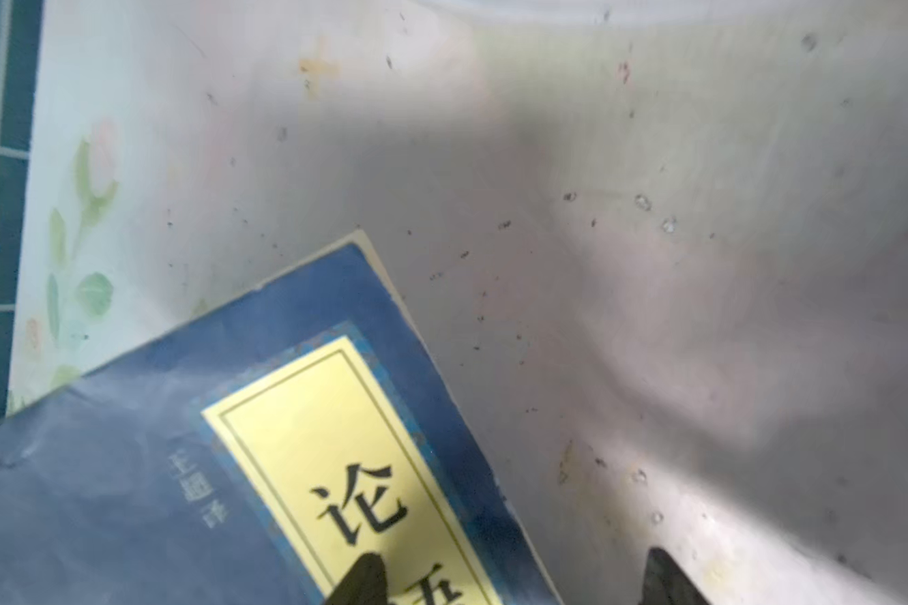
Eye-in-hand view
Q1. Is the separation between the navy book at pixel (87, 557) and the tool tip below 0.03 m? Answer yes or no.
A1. no

